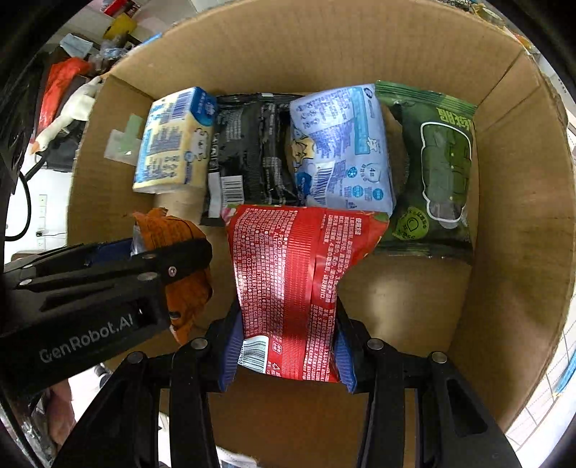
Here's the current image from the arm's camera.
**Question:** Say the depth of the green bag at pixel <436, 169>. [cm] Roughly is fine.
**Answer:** It's about 10 centimetres away.

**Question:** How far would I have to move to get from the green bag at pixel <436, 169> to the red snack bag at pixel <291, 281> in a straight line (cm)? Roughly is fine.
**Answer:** About 10 centimetres.

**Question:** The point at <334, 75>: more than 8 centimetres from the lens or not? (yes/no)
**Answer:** yes

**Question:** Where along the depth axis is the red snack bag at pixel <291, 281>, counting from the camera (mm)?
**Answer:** I'd estimate 91 millimetres.

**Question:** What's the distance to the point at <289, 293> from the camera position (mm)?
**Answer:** 93 millimetres, roughly.

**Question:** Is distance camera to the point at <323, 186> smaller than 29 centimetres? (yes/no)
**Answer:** yes

